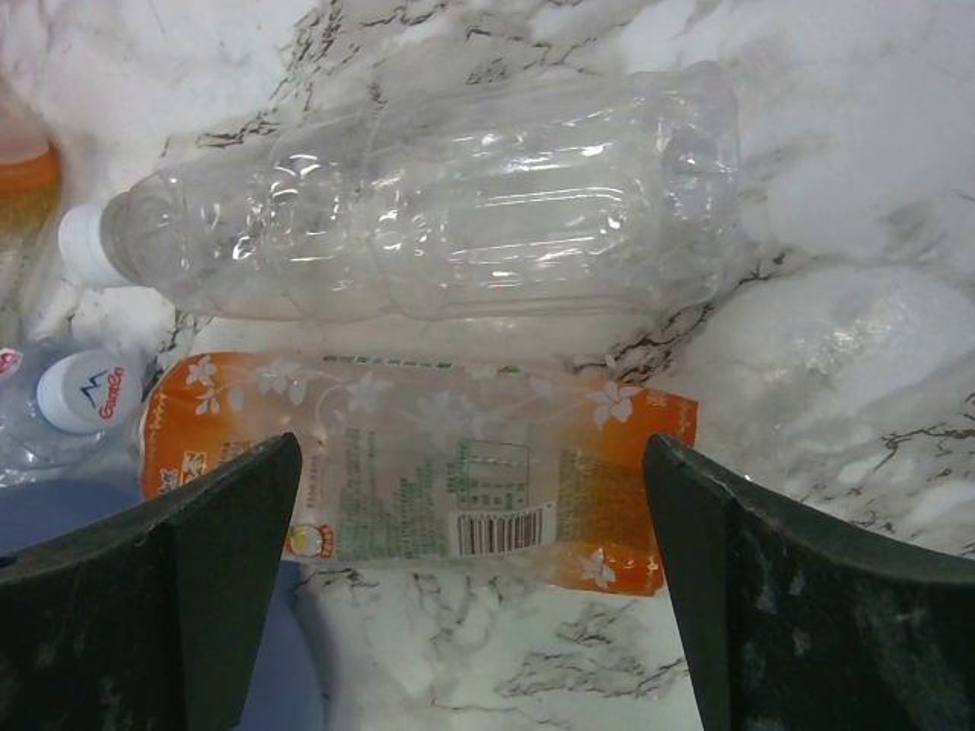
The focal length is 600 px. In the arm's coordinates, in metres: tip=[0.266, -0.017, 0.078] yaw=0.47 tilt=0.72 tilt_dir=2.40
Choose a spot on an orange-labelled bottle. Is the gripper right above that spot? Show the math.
Orange-labelled bottle: pixel (412, 472)
Going straight down, the gripper lands at: (494, 423)
Gap right in the picture ≈ -0.026 m
Gap up in the picture ≈ -0.016 m
Picture right, in the arm's axes = (cos(yaw), sin(yaw)) = (cos(0.47), sin(0.47)) = (0.892, 0.453)
Picture up, in the arm's axes = (-sin(yaw), cos(yaw)) = (-0.453, 0.892)
Move = gap right · picture right + gap up · picture up = -0.026 · (0.892, 0.453) + (-0.016) · (-0.453, 0.892) = (-0.016, -0.026) m
New position = tip + move = (0.266, -0.017) + (-0.016, -0.026) = (0.250, -0.043) m
Length of the move = √((-0.016)² + (-0.026)²) = 0.031 m
Lined up (within 0.02 m)? 0.031 ≥ 0.02, so no
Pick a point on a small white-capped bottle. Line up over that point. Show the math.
Small white-capped bottle: pixel (76, 399)
Going straight down, the gripper lands at: (494, 423)
Gap right in the picture ≈ -0.165 m
Gap up in the picture ≈ -0.003 m
Picture right, in the arm's axes = (cos(yaw), sin(yaw)) = (cos(0.47), sin(0.47)) = (0.892, 0.453)
Picture up, in the arm's axes = (-sin(yaw), cos(yaw)) = (-0.453, 0.892)
Move = gap right · picture right + gap up · picture up = -0.165 · (0.892, 0.453) + (-0.003) · (-0.453, 0.892) = (-0.146, -0.077) m
New position = tip + move = (0.266, -0.017) + (-0.146, -0.077) = (0.120, -0.094) m
Length of the move = √((-0.146)² + (-0.077)²) = 0.165 m
Lined up already (within 0.02 m)? 0.165 ≥ 0.02, so no
